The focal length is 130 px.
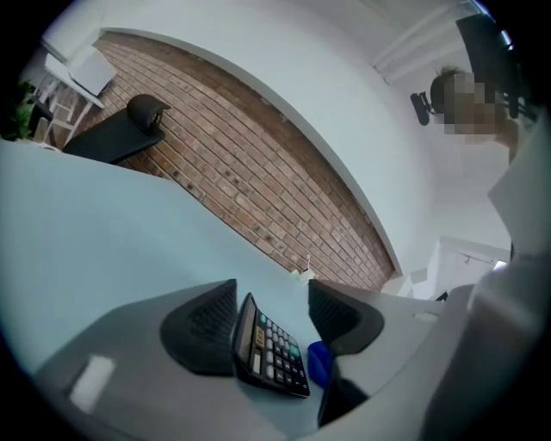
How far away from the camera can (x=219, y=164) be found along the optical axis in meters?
0.624

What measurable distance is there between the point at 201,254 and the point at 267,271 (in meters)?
0.318

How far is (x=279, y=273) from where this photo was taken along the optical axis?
2.053 feet

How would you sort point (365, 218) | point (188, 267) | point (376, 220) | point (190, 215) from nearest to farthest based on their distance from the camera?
1. point (188, 267)
2. point (190, 215)
3. point (376, 220)
4. point (365, 218)

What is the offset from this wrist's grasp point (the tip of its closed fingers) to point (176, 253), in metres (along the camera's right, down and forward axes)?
(-0.209, 0.019, 0.113)

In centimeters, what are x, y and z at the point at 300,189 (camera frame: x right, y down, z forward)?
(15.7, -16.9, 75.8)

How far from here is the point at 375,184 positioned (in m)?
0.734

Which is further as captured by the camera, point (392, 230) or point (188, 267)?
point (392, 230)

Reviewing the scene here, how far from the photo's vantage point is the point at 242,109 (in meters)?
0.610

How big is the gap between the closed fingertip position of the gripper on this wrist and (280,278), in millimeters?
519

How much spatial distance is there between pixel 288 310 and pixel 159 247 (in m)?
0.388

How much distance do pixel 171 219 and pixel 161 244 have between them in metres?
0.124

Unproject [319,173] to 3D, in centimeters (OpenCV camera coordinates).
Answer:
(28.7, -28.4, 77.7)

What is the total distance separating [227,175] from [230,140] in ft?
0.635

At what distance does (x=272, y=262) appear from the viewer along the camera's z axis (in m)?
0.713

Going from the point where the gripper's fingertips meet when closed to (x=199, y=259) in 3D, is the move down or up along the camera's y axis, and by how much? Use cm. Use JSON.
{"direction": "down", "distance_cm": 4.4}

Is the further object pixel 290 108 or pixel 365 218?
pixel 365 218

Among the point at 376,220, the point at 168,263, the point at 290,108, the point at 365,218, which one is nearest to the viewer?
the point at 168,263

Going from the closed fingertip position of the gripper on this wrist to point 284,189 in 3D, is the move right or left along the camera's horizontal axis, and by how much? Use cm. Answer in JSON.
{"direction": "right", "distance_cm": 4.8}

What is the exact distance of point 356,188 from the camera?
0.735m

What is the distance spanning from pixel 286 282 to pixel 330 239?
463mm

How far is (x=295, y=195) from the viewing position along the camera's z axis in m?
0.753

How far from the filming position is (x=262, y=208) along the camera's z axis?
712 mm

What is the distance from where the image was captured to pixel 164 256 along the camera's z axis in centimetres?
19.2

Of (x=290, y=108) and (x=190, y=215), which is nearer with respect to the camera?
(x=190, y=215)

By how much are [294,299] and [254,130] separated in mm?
857

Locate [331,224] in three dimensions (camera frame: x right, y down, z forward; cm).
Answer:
(38.4, 4.3, 84.4)
